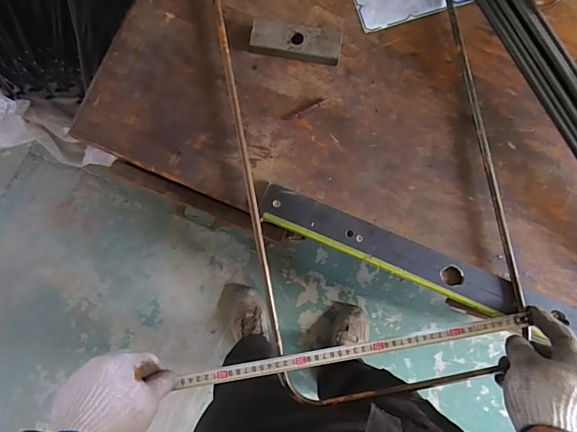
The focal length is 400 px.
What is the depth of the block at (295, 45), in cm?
55.7
